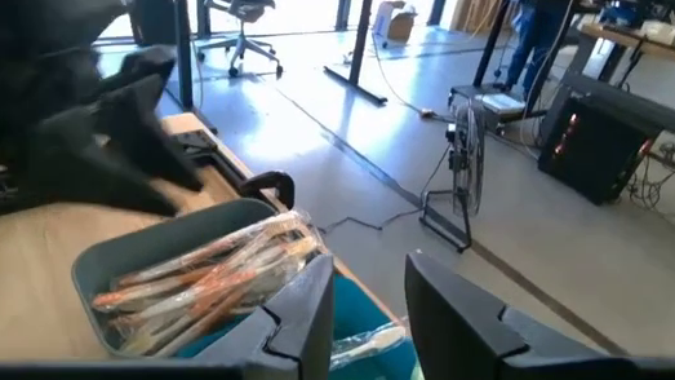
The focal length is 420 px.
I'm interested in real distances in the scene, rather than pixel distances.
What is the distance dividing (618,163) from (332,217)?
1.67 meters

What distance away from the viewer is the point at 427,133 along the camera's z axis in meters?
2.88

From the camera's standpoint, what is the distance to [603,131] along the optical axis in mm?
2364

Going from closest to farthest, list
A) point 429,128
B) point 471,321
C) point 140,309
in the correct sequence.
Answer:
point 471,321 → point 140,309 → point 429,128

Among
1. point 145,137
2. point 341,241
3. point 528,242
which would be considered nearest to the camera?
point 145,137

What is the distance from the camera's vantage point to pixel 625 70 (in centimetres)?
288.6

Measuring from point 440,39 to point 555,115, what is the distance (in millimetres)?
2726

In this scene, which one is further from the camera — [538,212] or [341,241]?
[538,212]

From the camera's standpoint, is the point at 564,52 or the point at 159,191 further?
the point at 564,52

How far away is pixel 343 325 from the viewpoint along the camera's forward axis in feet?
1.44

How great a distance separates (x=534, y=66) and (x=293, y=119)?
187.0 cm

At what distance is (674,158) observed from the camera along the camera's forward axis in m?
2.50

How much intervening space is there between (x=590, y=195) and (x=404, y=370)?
256.9cm

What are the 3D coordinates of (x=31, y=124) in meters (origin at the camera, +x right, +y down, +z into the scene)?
(-0.146, -0.031, 0.197)

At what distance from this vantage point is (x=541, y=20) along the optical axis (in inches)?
113.76

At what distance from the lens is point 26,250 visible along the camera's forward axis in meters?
0.47

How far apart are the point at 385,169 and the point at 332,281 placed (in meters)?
2.34

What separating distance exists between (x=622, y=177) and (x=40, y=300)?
276.5 centimetres

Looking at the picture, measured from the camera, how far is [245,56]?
356.2 cm

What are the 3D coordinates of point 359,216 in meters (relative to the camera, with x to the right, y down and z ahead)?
(0.106, 0.128, 2.018)

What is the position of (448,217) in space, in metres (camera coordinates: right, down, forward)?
(0.556, 0.140, 2.092)

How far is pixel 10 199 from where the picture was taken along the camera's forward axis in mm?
511

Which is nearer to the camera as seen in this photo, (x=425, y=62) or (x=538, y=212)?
(x=538, y=212)
